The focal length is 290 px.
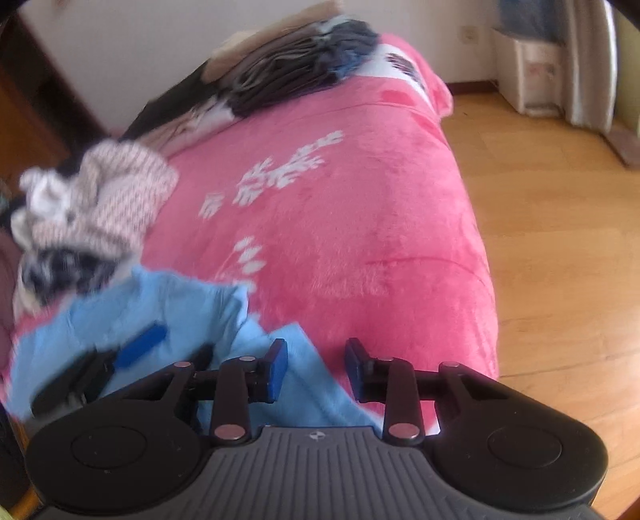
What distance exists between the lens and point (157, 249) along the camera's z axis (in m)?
0.318

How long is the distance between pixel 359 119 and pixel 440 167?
0.116 m

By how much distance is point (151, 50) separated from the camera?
1.030 metres

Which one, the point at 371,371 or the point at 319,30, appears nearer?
the point at 371,371

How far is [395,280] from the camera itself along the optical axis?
183 mm

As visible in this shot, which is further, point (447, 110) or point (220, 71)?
point (447, 110)

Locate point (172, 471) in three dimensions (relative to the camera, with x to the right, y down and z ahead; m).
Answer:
(-0.027, 0.036, 0.041)

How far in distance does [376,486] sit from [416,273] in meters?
0.154

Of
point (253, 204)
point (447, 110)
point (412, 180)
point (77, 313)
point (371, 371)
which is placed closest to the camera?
point (371, 371)

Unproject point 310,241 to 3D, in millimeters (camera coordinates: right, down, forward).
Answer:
(-6, -24, 224)

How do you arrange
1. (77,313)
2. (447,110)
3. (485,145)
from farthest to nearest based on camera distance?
(485,145) → (447,110) → (77,313)

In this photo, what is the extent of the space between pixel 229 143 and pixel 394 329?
373 millimetres

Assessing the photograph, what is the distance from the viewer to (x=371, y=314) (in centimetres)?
17.6

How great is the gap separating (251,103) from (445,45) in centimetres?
111.3

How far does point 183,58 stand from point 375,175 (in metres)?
1.495

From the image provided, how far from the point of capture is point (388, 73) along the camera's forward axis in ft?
1.214

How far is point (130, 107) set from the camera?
132.4 centimetres

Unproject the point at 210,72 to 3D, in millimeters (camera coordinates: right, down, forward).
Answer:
(-180, -337, 395)

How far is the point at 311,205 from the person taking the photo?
0.808 ft

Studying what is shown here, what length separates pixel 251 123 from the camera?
42.0 centimetres

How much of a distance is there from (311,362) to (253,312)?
6.4 centimetres

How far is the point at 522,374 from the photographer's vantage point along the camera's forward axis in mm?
507

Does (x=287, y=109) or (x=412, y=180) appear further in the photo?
(x=287, y=109)
